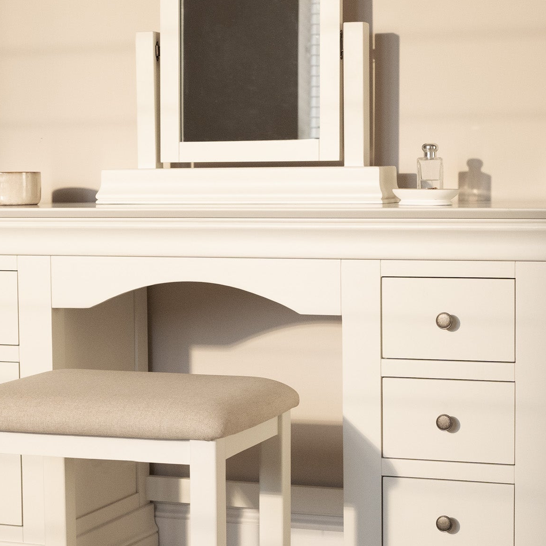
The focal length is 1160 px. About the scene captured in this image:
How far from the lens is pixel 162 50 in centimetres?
255

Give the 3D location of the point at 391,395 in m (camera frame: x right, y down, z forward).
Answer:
(0.21, 0.22, 2.09)

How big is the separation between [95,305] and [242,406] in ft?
2.19

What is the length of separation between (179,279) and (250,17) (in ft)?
2.12

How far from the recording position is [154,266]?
7.24 ft

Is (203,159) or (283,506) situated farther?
(203,159)

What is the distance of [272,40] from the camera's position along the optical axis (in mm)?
2486

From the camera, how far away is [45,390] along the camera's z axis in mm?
1908

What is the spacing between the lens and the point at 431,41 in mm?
2476

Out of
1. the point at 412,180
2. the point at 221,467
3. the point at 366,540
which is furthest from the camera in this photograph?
the point at 412,180

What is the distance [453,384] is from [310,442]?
0.63 m

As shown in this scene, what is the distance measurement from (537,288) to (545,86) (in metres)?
0.59

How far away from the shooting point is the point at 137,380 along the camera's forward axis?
1.95m

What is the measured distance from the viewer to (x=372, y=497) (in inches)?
82.9

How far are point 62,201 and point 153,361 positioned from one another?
1.44 feet

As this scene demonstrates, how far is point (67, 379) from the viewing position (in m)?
1.98

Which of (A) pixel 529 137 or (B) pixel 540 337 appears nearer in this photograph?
(B) pixel 540 337

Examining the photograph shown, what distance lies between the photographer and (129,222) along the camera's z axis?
7.21 ft

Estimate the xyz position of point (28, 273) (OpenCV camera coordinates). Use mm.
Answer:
(-483, 2, 2286)

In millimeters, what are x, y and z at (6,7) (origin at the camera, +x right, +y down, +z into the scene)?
(-633, -631, 2785)

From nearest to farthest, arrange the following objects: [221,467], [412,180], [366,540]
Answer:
1. [221,467]
2. [366,540]
3. [412,180]

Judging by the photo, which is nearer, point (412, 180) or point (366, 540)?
point (366, 540)

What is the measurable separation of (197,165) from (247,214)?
547mm
